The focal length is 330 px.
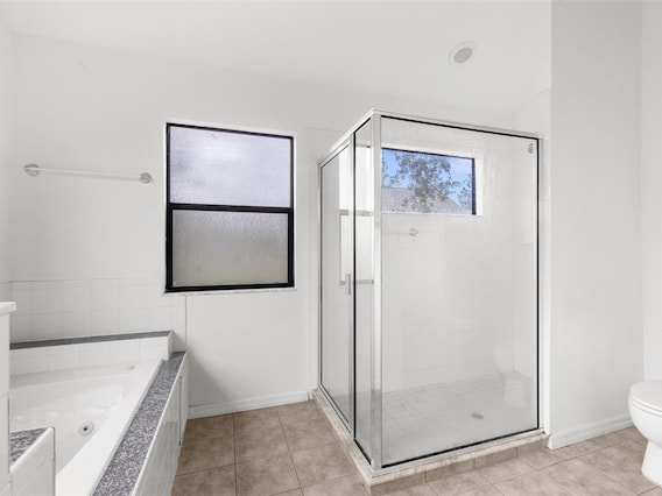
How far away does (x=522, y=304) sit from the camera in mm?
1976

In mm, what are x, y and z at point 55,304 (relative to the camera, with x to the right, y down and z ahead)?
(-1627, 334, 2036)

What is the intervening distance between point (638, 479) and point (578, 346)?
26.1 inches

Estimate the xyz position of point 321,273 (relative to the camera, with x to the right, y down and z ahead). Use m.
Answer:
(-0.07, 0.19, 2.47)

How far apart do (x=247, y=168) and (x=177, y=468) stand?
188cm

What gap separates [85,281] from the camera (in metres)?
2.08

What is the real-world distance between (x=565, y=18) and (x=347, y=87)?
139 cm

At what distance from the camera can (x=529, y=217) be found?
1.95 metres

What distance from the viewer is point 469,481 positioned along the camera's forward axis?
1627 millimetres

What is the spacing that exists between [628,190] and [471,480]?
2024 millimetres

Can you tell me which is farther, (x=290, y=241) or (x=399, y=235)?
(x=290, y=241)

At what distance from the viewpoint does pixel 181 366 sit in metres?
1.98

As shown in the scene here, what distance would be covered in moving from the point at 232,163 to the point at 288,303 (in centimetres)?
109

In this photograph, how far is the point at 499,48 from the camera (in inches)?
91.4

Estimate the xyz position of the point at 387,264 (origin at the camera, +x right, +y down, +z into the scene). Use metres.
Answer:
(0.30, 0.09, 1.73)

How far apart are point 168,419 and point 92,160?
160cm

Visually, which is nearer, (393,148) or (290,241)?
(393,148)

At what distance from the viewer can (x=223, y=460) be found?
5.99 feet

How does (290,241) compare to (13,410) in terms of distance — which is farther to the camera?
(290,241)

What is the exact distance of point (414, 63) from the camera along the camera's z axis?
2374mm

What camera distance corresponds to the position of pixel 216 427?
7.05 feet
